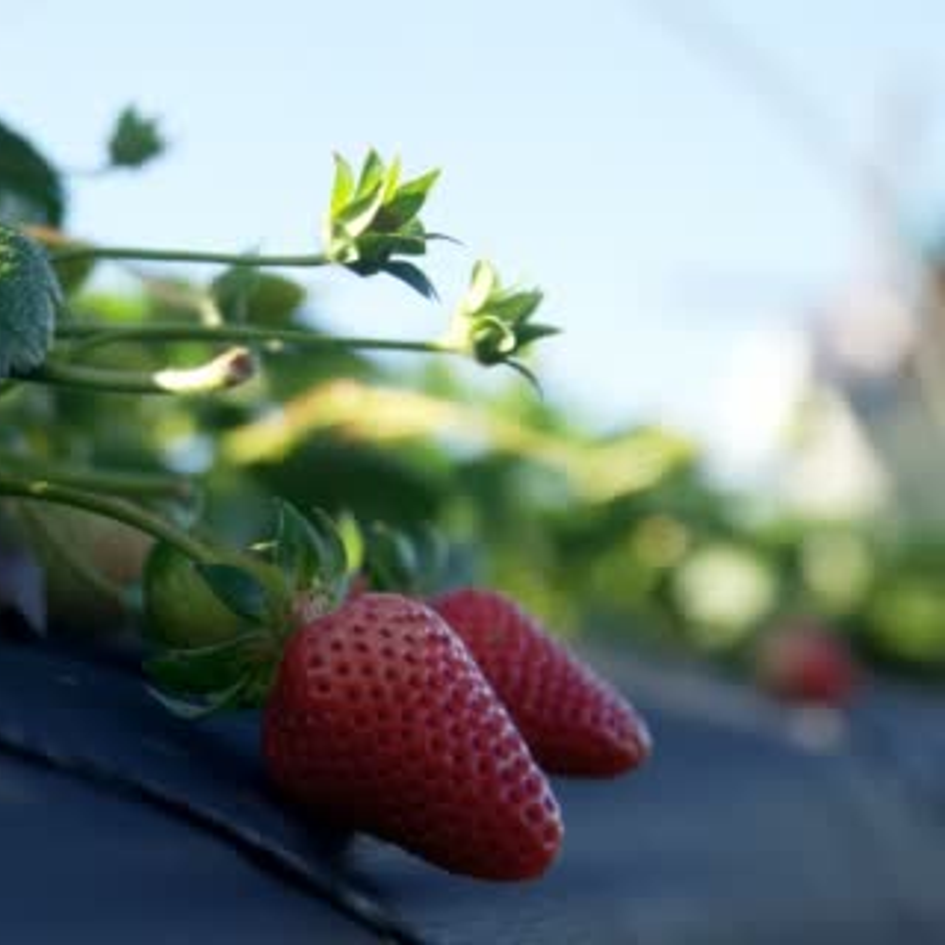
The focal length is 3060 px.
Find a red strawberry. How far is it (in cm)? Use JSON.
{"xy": [406, 742], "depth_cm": 39.9}
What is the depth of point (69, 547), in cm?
48.6
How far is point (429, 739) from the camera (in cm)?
39.7
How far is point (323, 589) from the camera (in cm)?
41.3
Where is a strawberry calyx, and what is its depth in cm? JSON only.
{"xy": [240, 609], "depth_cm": 40.4}
